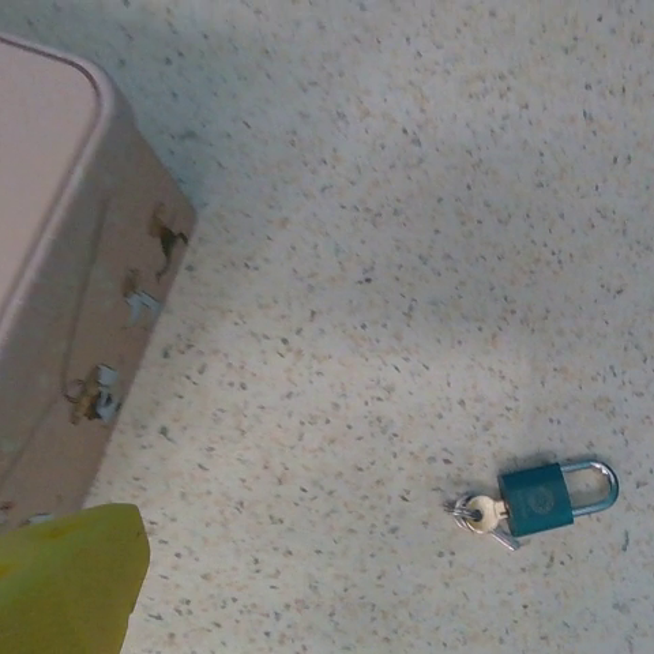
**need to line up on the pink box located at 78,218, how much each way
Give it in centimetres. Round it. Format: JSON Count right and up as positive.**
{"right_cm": -9, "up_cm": 4}

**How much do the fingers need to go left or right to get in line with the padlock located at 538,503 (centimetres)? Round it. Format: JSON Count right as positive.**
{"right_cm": 5}

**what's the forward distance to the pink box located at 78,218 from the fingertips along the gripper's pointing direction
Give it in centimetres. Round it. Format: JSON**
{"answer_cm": 7}

